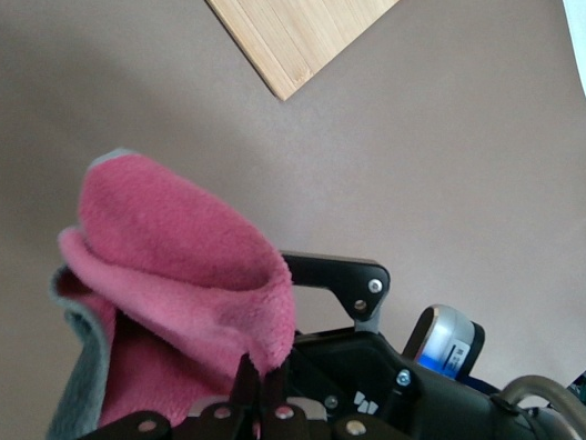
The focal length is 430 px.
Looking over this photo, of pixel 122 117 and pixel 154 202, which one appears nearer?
pixel 154 202

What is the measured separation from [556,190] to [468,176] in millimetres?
202

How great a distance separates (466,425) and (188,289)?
0.125 meters

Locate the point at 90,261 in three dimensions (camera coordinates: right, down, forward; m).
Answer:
(-0.080, 0.016, 0.167)

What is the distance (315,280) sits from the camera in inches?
7.95

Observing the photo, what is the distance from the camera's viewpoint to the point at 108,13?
357 mm

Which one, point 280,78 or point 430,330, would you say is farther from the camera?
point 280,78

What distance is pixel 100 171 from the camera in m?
0.167

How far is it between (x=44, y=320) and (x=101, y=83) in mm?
256

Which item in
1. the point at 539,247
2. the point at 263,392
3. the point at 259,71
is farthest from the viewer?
the point at 539,247

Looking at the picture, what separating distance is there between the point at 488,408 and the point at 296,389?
0.277ft

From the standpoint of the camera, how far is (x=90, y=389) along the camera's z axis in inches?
6.26

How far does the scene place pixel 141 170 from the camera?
171 mm

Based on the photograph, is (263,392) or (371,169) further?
(371,169)

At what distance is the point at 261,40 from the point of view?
1.325ft

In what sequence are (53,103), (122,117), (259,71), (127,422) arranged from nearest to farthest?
(127,422), (53,103), (122,117), (259,71)

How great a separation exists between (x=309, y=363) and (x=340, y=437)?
0.099m

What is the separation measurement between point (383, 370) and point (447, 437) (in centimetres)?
3.7

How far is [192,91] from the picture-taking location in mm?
409

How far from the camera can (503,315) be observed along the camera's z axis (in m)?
0.793

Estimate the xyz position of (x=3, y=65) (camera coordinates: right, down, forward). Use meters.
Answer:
(-0.231, -0.124, 0.344)

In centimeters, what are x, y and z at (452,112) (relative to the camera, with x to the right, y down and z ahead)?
(19.8, -13.3, 53.9)

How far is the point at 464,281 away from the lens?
0.700 metres
